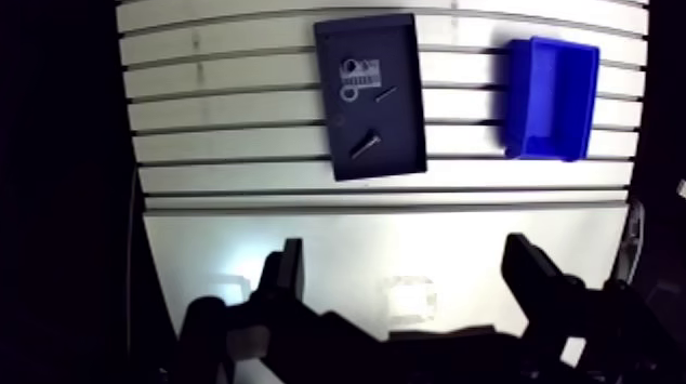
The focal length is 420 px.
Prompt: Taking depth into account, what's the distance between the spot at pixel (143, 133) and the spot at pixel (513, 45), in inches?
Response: 21.4

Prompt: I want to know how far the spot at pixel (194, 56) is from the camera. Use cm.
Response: 52.7

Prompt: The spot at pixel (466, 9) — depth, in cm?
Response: 49.2

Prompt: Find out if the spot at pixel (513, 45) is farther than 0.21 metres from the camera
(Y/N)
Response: Y

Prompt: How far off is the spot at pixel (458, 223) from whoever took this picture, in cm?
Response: 59.5

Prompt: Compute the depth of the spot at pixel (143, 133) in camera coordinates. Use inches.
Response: 22.4

